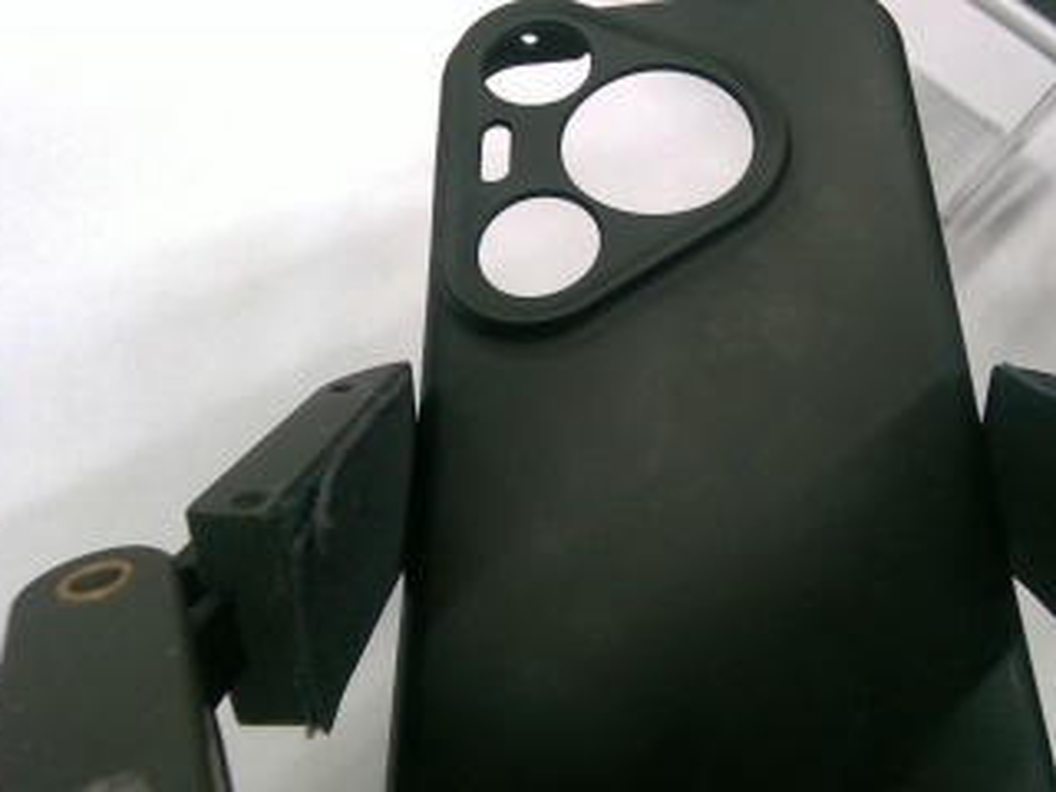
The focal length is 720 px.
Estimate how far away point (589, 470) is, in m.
0.088
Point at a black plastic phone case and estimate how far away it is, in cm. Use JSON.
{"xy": [714, 608], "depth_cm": 8.2}
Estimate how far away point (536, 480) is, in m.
0.089
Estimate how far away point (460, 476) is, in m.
0.090
